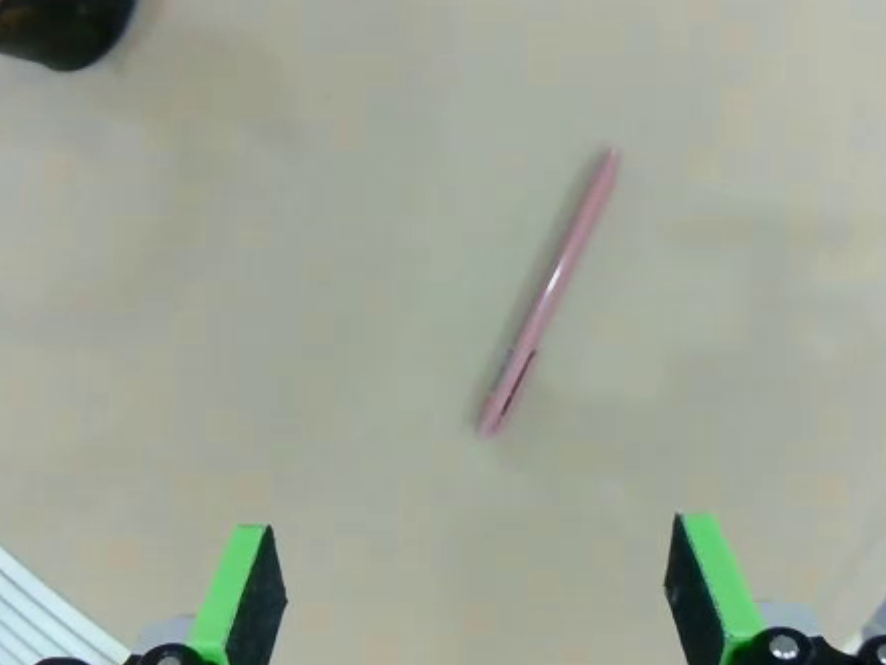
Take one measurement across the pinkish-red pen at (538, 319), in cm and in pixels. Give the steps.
Real size ≈ 14.3 cm
Edge pixels: (483, 436), (617, 153)
Apparent size = √((617 − 483)² + (436 − 153)²) = 313 px
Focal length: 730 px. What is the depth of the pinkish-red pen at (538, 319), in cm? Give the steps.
Distance from the camera = focal length × real size ÷ apparent size = 730 × 14.3 ÷ 313 = 33.4 cm
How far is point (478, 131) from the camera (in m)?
0.321
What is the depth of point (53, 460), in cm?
37.7
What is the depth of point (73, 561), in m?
0.388
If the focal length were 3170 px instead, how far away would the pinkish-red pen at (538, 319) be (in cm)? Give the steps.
Distance from the camera = focal length × real size ÷ apparent size = 3170 × 14.3 ÷ 313 = 144.8 cm
